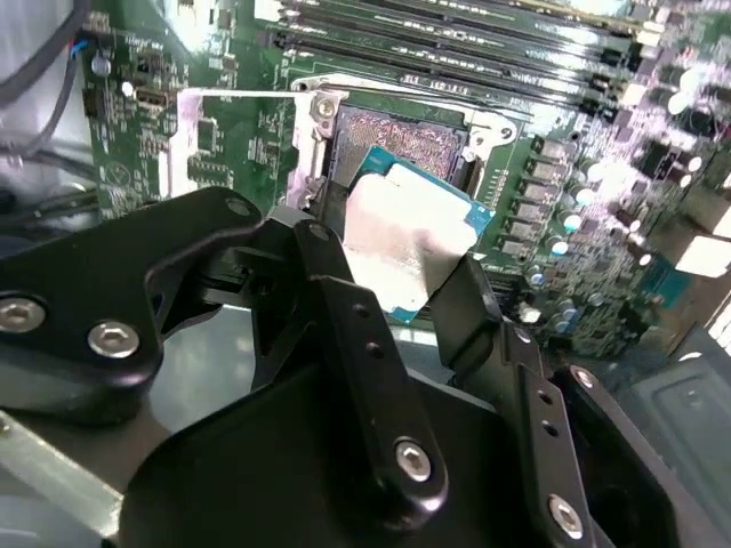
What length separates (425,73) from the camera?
0.193 m

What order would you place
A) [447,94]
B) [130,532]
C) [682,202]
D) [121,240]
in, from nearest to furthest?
1. [130,532]
2. [121,240]
3. [447,94]
4. [682,202]

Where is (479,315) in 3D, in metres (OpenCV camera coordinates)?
(0.034, 0.013, 0.132)

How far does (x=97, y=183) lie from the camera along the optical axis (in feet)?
0.741

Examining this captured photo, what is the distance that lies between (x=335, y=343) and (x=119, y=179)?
19.6 centimetres

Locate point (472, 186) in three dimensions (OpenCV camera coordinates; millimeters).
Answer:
(53, -41, 220)

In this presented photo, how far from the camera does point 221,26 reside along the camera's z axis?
0.188m

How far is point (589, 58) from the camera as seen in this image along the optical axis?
188mm

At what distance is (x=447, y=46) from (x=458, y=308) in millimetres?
114

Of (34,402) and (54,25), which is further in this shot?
(54,25)

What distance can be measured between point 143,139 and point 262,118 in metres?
0.059

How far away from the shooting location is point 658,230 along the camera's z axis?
0.748 ft

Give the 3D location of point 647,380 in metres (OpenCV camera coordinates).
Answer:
(0.139, 0.054, 0.220)

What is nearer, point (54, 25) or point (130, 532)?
point (130, 532)

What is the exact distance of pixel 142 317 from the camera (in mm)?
69

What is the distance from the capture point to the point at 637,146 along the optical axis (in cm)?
20.9

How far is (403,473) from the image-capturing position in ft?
0.201

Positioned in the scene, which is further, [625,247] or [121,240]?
[625,247]

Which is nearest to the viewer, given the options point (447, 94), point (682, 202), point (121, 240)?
point (121, 240)

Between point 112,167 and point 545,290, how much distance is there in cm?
23.6

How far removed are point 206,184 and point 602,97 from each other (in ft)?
0.610

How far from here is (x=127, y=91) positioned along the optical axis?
0.191 metres

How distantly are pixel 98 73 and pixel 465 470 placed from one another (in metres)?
0.216
